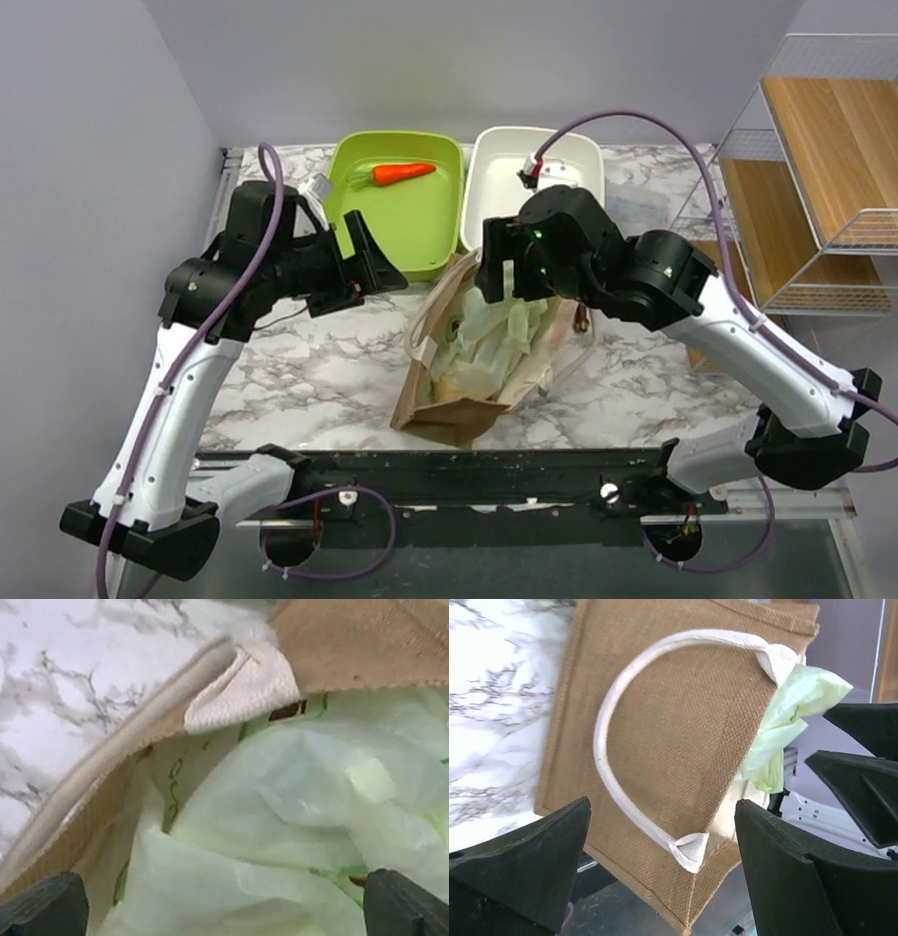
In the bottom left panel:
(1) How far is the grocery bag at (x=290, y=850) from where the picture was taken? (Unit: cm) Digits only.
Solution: 20.2
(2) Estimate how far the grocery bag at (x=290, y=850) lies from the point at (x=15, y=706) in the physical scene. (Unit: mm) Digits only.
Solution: 408
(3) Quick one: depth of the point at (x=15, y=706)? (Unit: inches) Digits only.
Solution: 21.2
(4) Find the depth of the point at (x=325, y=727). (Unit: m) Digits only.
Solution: 0.198
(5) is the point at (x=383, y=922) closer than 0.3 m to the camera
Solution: Yes
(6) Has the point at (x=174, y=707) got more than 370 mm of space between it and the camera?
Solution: No
